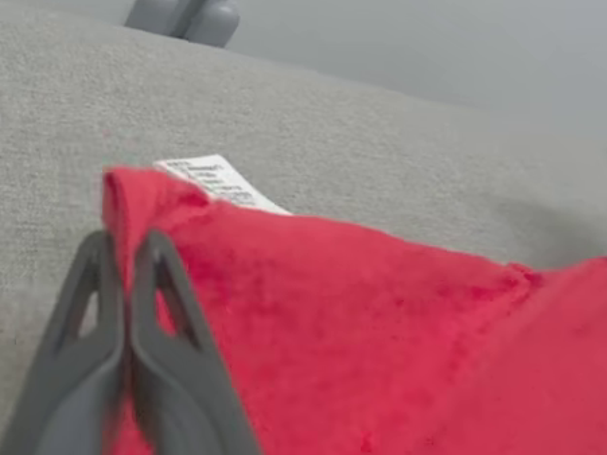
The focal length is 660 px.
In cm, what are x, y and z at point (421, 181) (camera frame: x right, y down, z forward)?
(5.5, -2.3, 33.8)

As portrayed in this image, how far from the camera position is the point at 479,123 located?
0.436 metres

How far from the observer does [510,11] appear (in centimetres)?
78.4

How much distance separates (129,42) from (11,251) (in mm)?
151

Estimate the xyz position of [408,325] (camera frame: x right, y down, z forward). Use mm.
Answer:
(34, 33, 237)

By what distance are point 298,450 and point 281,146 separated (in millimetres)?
146

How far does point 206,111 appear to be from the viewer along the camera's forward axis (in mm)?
282

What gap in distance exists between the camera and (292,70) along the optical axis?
367 mm

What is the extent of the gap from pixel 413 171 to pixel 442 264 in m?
0.089

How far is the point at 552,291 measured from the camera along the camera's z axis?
0.297 m

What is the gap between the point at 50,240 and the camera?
185mm

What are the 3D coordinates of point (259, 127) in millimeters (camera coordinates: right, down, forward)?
(-20, -44, 295)

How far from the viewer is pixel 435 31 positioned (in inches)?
30.39

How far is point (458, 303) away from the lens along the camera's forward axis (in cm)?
26.0

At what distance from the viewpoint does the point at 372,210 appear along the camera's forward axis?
292 millimetres
